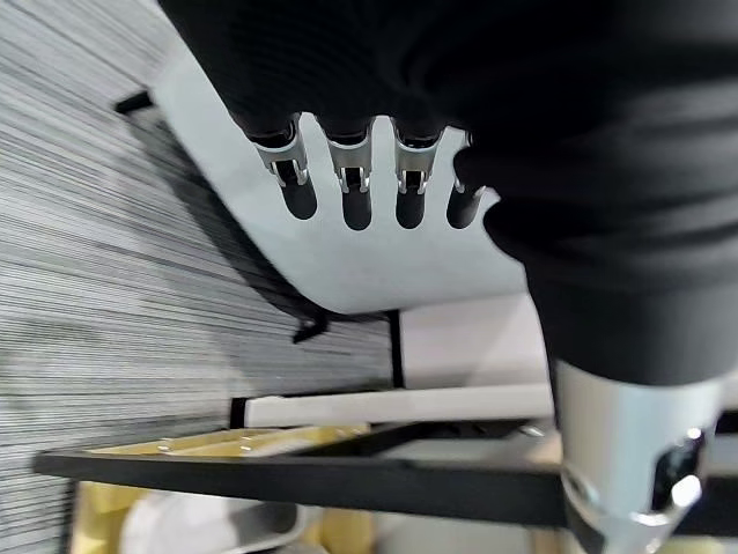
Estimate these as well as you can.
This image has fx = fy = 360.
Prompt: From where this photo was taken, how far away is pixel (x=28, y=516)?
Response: 451 mm.

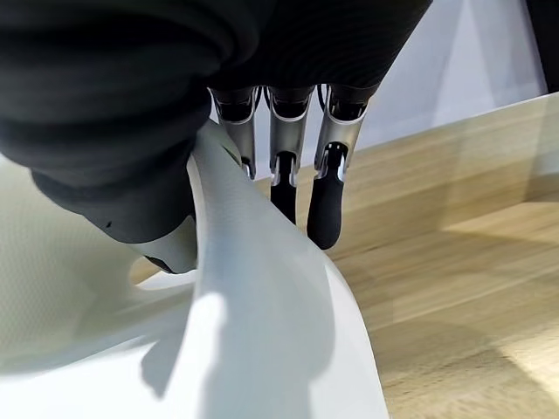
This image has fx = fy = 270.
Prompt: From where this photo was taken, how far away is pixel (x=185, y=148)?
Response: 67 mm.

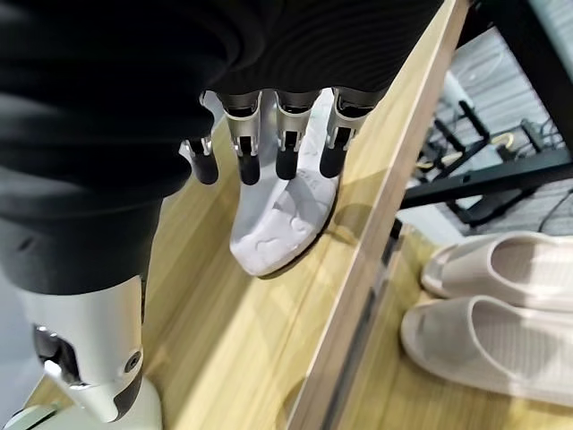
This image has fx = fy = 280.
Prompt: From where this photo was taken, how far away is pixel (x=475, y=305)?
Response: 314 mm.

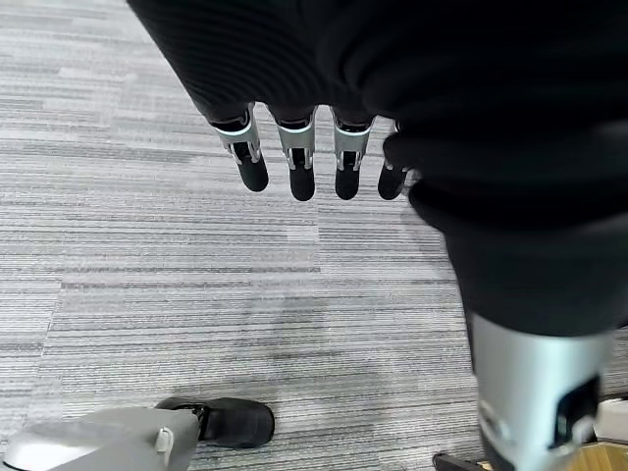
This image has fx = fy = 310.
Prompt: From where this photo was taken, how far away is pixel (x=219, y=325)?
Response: 557 mm.

